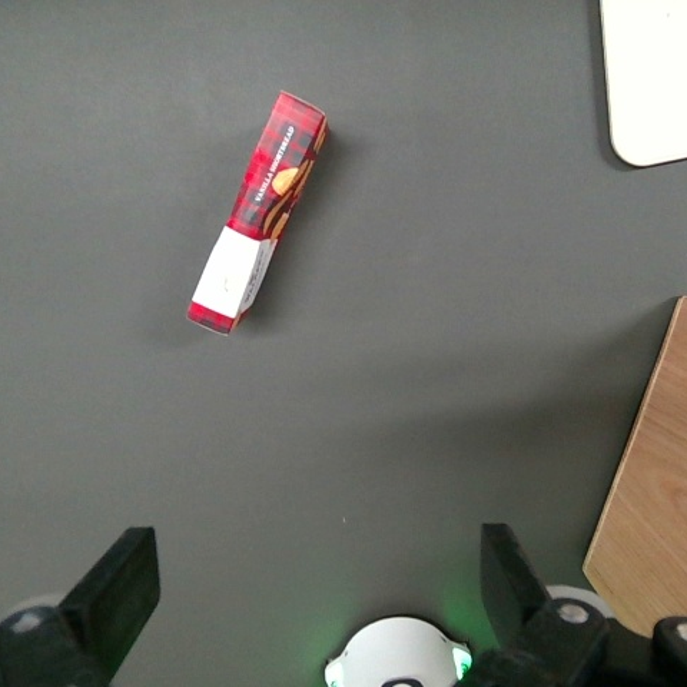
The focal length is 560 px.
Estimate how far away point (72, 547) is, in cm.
66.3
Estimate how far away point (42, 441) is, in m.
0.627
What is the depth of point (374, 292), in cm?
59.4
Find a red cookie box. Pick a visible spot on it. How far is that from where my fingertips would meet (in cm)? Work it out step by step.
Where the fingertips would meet: pixel (315, 528), depth ≈ 16.3 cm
Red cookie box: pixel (256, 212), depth ≈ 47.5 cm
Forward = object depth - fingertip depth = 47.5 - 16.3 = 31.2 cm
Right of the fingertips ≈ -7.3 cm
Down from the fingertips ≈ -17.1 cm
Total distance = √(forward² + right² + down²) = √(31.2² + (-7.3)² + (-17.1)²) = 36.3 cm
